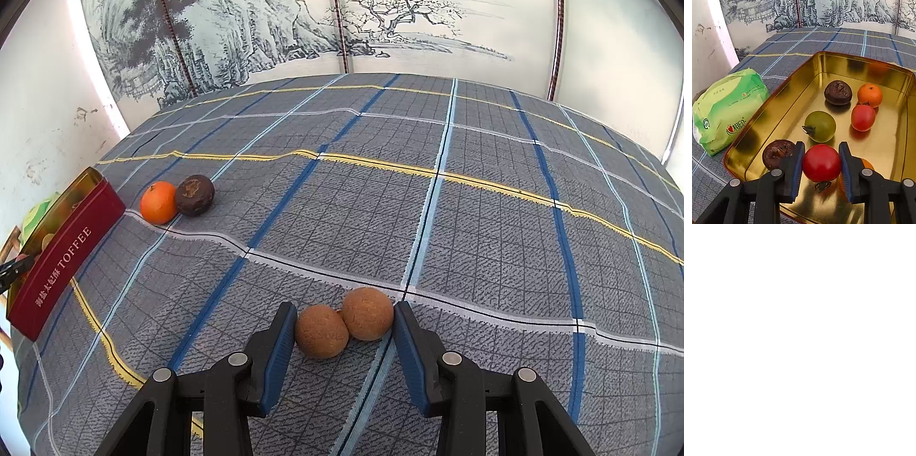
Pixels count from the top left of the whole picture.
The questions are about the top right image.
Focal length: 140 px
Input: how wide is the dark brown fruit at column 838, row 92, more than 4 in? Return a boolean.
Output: false
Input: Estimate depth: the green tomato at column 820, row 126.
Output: around 6.0 in
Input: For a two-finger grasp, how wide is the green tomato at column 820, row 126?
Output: around 1.5 in
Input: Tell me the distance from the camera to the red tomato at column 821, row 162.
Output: around 3.6 in
